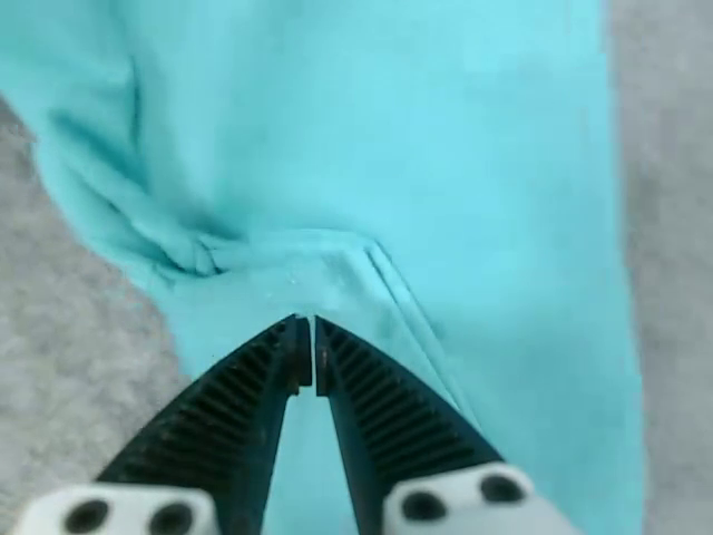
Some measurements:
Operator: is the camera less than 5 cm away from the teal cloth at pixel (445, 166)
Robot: no
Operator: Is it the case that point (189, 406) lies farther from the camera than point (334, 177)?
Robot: no
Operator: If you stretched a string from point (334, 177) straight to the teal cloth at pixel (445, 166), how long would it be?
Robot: 2.9 cm
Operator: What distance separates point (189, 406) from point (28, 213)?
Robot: 8.7 cm
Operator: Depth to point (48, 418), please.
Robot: 18.0 cm
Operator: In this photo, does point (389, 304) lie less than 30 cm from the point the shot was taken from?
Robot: yes
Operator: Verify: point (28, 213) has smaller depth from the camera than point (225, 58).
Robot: no
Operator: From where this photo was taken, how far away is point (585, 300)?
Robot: 14.6 cm
